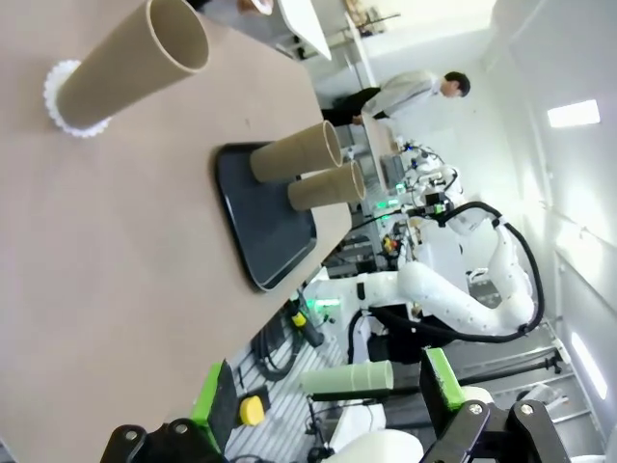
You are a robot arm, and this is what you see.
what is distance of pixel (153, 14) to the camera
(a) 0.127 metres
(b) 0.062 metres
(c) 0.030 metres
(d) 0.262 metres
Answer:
d
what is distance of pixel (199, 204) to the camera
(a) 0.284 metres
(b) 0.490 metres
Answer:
b
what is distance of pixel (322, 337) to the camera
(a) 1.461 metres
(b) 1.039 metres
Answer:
b
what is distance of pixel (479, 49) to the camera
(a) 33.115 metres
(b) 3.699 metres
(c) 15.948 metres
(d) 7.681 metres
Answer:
b
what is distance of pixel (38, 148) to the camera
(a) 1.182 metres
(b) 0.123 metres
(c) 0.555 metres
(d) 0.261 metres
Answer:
d
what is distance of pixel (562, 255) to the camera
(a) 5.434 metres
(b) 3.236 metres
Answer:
b
